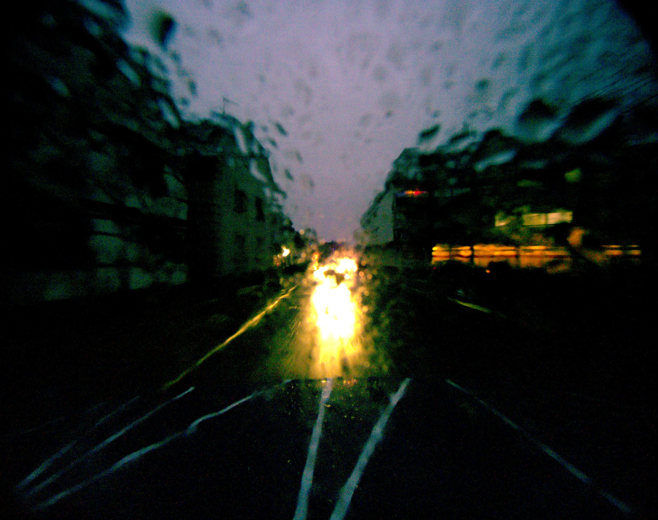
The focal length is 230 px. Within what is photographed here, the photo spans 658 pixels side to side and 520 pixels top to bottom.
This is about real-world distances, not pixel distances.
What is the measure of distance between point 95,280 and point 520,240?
95.8ft

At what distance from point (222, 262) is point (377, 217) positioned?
1062 inches

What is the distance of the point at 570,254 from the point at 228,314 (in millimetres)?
28582

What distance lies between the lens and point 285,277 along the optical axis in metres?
23.0

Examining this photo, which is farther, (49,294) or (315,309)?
(315,309)

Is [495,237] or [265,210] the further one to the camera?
[495,237]

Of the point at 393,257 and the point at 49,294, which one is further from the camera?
the point at 393,257

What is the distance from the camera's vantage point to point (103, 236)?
19.5 ft

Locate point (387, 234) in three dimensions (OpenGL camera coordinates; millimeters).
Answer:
(6878, 3432, -28007)

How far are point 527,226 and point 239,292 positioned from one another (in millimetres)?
24415

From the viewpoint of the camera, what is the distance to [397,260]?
26.6 metres

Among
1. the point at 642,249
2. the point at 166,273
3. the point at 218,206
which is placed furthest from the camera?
the point at 642,249

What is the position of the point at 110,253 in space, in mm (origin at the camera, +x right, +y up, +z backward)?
(-5806, 241, -6112)

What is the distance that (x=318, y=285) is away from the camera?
1634cm

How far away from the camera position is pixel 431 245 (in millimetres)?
24460

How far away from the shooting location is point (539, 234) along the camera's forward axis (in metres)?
21.5

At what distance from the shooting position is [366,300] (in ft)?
32.0

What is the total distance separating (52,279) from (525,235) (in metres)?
28.3

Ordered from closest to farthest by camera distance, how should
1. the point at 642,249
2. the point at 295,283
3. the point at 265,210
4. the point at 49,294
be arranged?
the point at 49,294 < the point at 265,210 < the point at 295,283 < the point at 642,249

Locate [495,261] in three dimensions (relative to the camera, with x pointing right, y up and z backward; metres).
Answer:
(16.57, 0.09, -23.19)

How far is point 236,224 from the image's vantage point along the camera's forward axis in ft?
39.7

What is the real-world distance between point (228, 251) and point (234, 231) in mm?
1172

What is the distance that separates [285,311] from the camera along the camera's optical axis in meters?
8.09
